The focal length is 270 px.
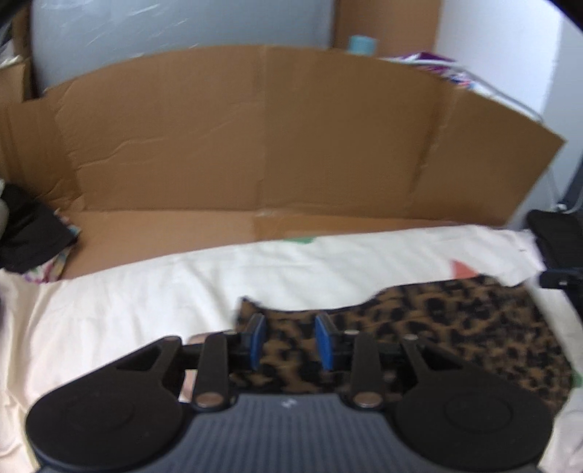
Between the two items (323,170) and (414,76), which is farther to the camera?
(323,170)

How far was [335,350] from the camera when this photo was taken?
9.7 cm

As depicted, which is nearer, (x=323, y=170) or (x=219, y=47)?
(x=219, y=47)

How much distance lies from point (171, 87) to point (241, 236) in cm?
19.3

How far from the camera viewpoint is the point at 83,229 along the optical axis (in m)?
0.304

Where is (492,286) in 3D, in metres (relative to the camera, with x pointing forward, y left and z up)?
(0.226, -0.212, -0.034)

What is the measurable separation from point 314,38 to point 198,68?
0.174 metres

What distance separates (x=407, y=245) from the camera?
1.018ft

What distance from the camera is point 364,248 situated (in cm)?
30.2

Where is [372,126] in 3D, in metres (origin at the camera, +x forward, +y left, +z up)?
(0.265, -0.090, 0.142)

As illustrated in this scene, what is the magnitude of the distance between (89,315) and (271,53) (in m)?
0.312

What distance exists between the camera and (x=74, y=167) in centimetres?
30.0

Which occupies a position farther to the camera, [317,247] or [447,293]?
[317,247]

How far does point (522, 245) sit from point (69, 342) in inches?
24.52

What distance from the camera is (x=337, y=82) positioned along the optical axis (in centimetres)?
22.8

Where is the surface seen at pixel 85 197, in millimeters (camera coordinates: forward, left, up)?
(329, 326, 90)

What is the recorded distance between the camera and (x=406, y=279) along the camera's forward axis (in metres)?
0.273

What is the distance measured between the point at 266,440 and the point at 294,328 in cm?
17.7

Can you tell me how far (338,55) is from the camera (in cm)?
20.6

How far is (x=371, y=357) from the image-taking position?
8.0 cm

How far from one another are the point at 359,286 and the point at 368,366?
196mm
